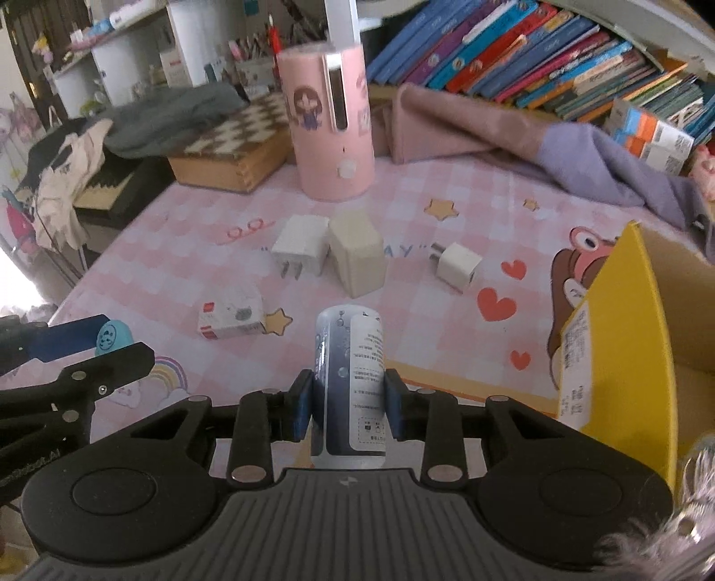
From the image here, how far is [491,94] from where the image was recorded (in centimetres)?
41.9

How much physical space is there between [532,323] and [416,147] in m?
0.26

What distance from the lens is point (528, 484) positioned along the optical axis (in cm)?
4.8

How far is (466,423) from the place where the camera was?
0.280 feet

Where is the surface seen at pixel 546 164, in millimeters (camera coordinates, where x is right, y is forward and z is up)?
(239, 322, 158)

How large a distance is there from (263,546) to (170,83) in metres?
0.94

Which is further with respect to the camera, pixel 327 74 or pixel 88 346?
pixel 327 74

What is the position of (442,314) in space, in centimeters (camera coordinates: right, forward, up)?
(7.5, 25.1, -1.3)

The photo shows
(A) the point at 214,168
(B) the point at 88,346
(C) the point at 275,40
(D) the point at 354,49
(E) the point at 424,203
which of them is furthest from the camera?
(C) the point at 275,40

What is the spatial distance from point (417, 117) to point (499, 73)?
7.25 inches

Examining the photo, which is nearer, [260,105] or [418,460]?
[418,460]

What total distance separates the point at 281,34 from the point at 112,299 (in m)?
0.68

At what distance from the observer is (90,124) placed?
543 mm

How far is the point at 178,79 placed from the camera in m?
0.61

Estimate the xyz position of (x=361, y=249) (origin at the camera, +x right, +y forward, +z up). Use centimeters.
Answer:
(1.1, 23.3, 3.4)

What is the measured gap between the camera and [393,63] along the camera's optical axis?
445 mm

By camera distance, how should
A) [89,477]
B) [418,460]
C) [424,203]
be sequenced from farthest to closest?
[424,203], [418,460], [89,477]

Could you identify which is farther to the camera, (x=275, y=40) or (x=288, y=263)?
(x=275, y=40)

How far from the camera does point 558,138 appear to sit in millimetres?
305

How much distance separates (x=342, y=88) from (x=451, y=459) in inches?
11.32

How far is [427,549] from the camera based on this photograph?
38mm

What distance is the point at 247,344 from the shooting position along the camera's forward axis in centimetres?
25.2

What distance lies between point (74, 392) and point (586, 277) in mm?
378
